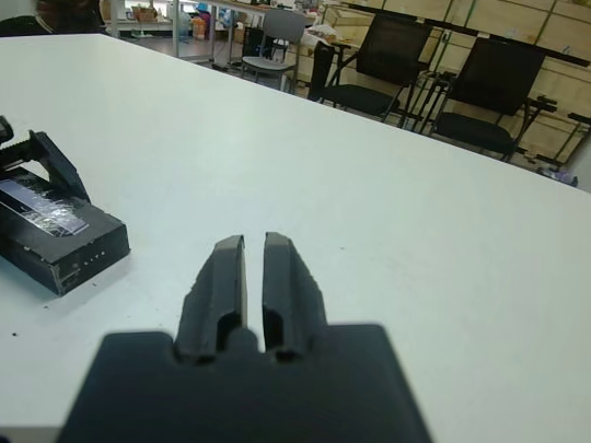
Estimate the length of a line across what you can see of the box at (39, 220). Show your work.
Real span: about 5.9 cm
Edge pixels: (12, 261), (60, 190)
Span in the image = sqrt((60 - 12)^2 + (261 - 190)^2) = 86 px
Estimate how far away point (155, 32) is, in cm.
371.8
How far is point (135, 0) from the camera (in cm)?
362.3
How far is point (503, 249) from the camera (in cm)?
31.8
